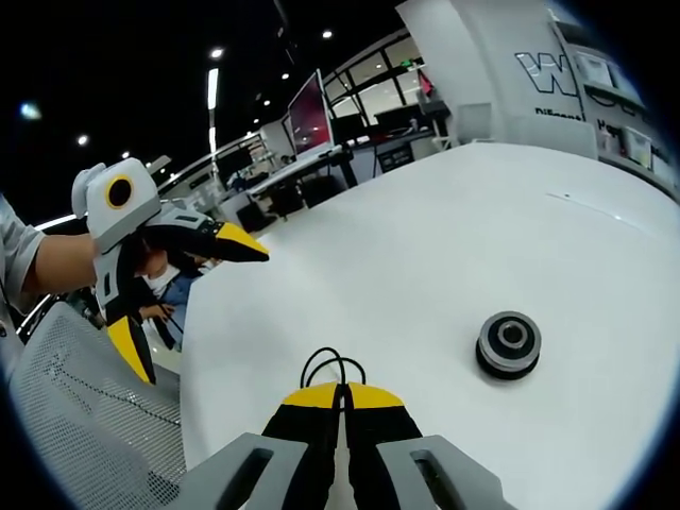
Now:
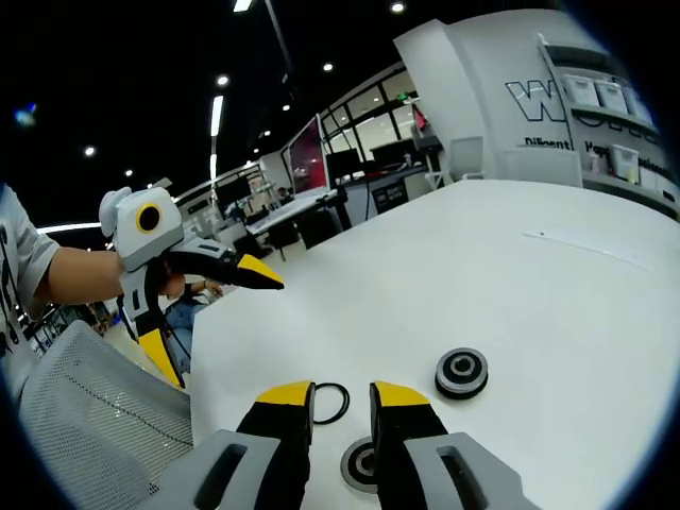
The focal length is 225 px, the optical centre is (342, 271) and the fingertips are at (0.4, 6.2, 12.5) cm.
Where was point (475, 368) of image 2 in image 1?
[528, 338]
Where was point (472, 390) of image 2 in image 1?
[524, 367]
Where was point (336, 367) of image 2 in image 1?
[349, 338]
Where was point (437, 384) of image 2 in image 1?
[480, 359]
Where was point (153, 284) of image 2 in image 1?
[131, 264]
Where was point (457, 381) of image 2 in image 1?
[506, 356]
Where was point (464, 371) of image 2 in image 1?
[515, 342]
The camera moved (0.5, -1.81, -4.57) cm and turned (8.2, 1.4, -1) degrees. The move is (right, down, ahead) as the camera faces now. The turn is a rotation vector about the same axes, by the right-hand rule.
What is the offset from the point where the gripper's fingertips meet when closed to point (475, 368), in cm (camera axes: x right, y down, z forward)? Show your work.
Match in image 1: (528, 338)
Lens distortion: too large to triangulate
Depth by eye ≈ 13.6 cm
Right of the camera ≈ 10.0 cm
Down from the camera ≈ 7.3 cm
From the fingertips = (right, down, depth) - fingertips = (10.0, 7.3, 13.6) - (0.4, 6.2, 12.5) = (9.6, 1.1, 1.1) cm
Between the fingers? no
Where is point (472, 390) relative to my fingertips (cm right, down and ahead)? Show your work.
Match in image 1: (524, 367)
Lens distortion: too large to triangulate
Depth by eye ≈ 12.4 cm
Right of the camera ≈ 9.3 cm
Down from the camera ≈ 8.4 cm
From the fingertips = (right, down, depth) - fingertips = (9.3, 8.4, 12.4) - (0.4, 6.2, 12.5) = (8.9, 2.2, -0.1) cm
Between the fingers? no
